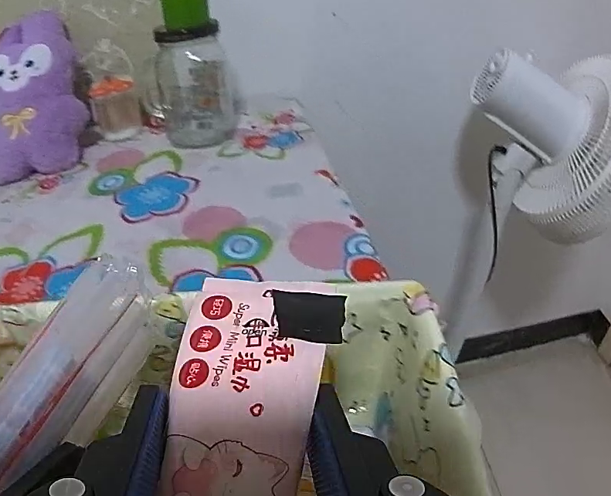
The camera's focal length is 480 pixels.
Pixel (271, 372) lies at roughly 114 millimetres from the camera.
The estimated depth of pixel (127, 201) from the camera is 442 millimetres.
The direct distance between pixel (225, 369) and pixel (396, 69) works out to 647 millimetres.
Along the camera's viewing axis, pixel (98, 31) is 548 millimetres out.
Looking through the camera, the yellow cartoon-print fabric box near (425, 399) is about 163 millimetres away.
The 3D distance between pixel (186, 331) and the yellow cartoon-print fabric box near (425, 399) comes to 91 millimetres.
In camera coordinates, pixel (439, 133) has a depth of 746 millimetres.
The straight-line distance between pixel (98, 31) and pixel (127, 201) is 287 millimetres.
